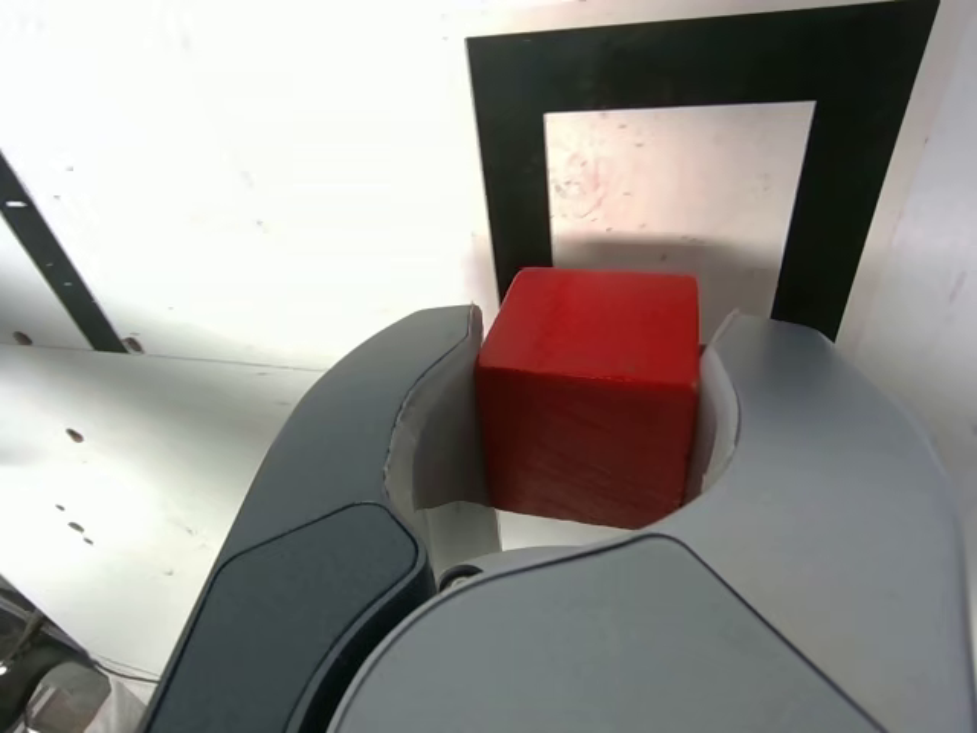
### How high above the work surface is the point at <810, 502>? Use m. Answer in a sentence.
Relative to the work surface, the height of the point at <810, 502> is 0.105 m.

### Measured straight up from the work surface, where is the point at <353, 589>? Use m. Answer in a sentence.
Measured up from the work surface, the point at <353, 589> is at 0.124 m.

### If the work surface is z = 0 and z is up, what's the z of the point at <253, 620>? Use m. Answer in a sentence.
The point at <253, 620> is 0.130 m above the work surface.

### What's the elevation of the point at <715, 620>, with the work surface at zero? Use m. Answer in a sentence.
Measured up from the work surface, the point at <715, 620> is at 0.122 m.

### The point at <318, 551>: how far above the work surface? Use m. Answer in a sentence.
Relative to the work surface, the height of the point at <318, 551> is 0.120 m.

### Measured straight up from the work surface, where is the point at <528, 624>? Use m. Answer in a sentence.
Measured up from the work surface, the point at <528, 624> is at 0.126 m.

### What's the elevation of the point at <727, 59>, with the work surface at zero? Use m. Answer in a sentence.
Measured up from the work surface, the point at <727, 59> is at 0.000 m.

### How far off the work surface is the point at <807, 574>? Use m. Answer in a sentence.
The point at <807, 574> is 0.115 m above the work surface.

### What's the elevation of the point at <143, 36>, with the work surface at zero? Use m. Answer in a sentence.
Relative to the work surface, the height of the point at <143, 36> is 0.000 m.

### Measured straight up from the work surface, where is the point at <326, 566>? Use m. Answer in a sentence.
The point at <326, 566> is 0.122 m above the work surface.

